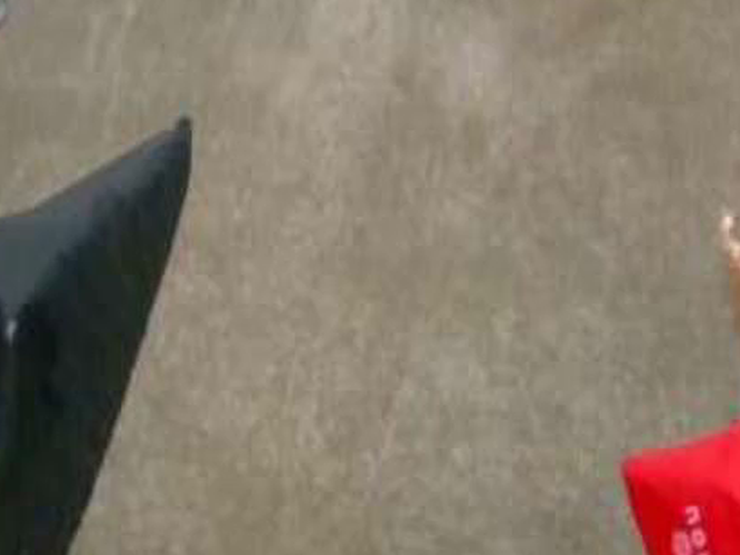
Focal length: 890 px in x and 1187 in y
What distance separates the spot at pixel (x=357, y=286) from the camera?
(a) 394 mm (b) 221 mm (c) 1250 mm (d) 702 mm
d
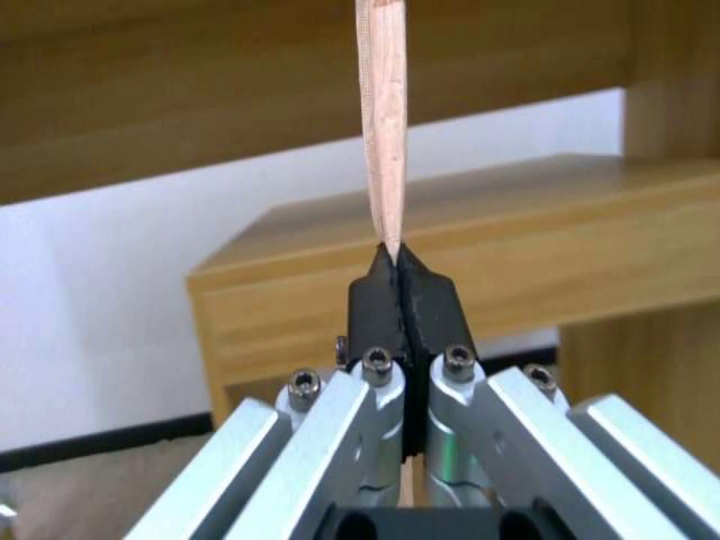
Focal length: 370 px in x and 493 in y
What distance separates the spot at pixel (x=553, y=222) from the camera?
(a) 336 mm (b) 700 mm
a
